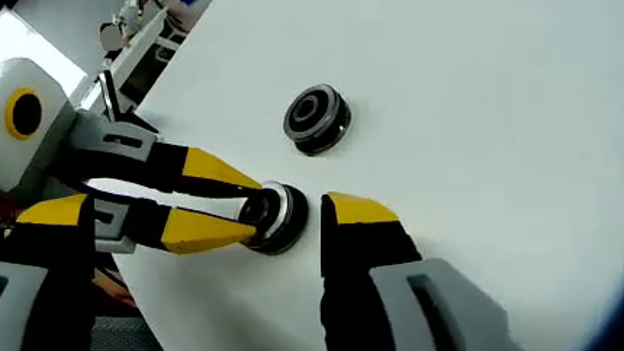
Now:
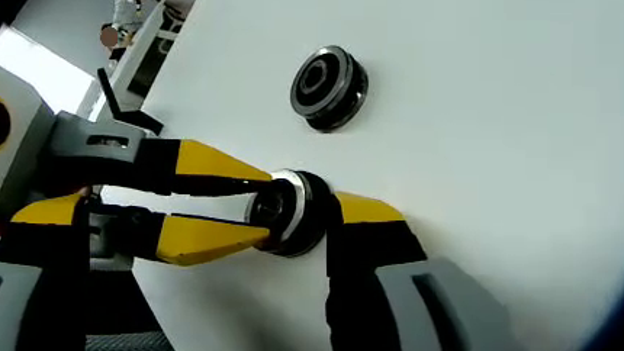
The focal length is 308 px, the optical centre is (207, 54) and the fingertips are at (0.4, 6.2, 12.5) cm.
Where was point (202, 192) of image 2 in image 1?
[200, 193]
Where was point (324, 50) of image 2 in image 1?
[317, 86]
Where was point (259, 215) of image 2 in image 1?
[247, 216]
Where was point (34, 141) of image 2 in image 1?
[56, 133]
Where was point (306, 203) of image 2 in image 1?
[287, 210]
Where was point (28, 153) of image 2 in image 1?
[50, 143]
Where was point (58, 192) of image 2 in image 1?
[74, 181]
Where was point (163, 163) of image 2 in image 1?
[171, 164]
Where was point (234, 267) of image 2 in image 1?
[217, 261]
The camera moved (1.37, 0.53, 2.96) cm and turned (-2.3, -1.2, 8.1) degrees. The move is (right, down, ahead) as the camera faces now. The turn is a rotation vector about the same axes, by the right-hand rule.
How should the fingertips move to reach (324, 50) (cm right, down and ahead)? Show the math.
Same point in image 1: (317, 86)
Lens distortion: small
Without the rotation = (317, 86) rotated by (2.3, 1.2, -8.1) degrees = (327, 57)
Disparity in y = 57 - 50 = 7 px, too small to triangulate
Depth by eye ≈ 16.2 cm
Right of the camera ≈ 6.5 cm
Down from the camera ≈ -0.3 cm
From the fingertips = (right, down, depth) - fingertips = (6.5, -0.3, 16.2) - (0.4, 6.2, 12.5) = (6.1, -6.5, 3.7) cm
If I closed now, would that point be between the fingertips? no
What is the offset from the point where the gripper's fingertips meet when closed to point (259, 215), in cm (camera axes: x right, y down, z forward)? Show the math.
Same point in image 1: (247, 216)
Lens distortion: too large to triangulate
Depth by eye ≈ 13.2 cm
Right of the camera ≈ 2.5 cm
Down from the camera ≈ 7.7 cm
From the fingertips = (right, down, depth) - fingertips = (2.5, 7.7, 13.2) - (0.4, 6.2, 12.5) = (2.1, 1.5, 0.7) cm
If I closed now, would that point be between the fingertips? maybe
